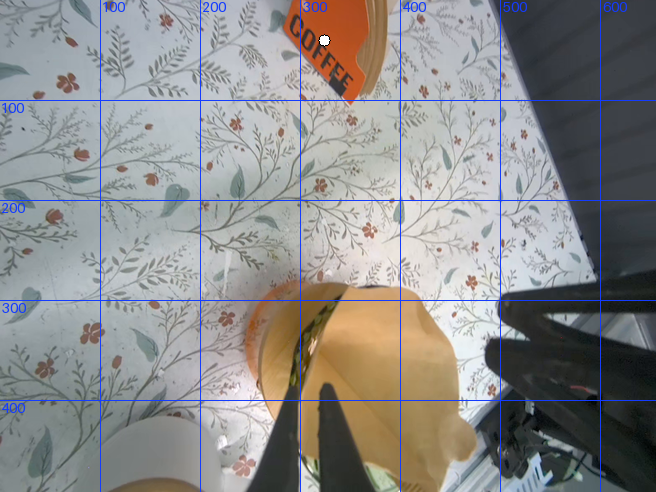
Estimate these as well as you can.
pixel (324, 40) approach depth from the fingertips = 12 inches
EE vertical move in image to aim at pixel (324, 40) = Up
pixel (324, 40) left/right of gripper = Right
